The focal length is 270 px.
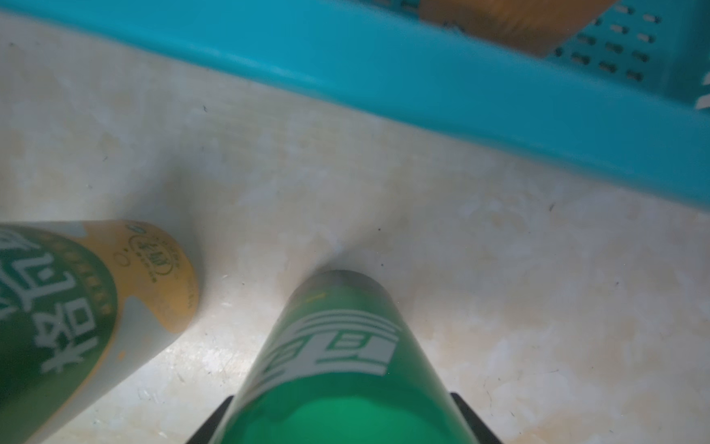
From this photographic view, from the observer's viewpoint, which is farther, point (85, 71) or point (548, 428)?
point (548, 428)

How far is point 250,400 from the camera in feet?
0.20

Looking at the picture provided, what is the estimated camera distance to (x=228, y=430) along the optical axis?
57 mm

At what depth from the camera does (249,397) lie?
6.3cm

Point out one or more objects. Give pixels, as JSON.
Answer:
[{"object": "green can", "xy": [338, 363]}]

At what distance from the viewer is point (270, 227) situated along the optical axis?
144mm

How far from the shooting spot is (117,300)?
8.7 centimetres

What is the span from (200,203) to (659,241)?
0.25 m

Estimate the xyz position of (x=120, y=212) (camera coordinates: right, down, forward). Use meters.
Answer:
(-0.123, -0.004, 0.138)

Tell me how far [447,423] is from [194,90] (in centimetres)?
16.6

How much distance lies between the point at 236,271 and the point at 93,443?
0.13 meters

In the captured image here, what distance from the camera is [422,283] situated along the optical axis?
151 millimetres

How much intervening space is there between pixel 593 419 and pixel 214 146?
26.2 cm

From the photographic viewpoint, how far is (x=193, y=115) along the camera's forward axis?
0.14m

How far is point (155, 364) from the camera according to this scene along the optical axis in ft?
0.46

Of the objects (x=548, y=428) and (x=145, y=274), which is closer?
(x=145, y=274)

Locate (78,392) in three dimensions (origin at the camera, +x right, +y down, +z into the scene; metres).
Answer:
(-0.077, 0.044, 0.069)

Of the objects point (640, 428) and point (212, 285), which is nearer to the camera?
point (212, 285)
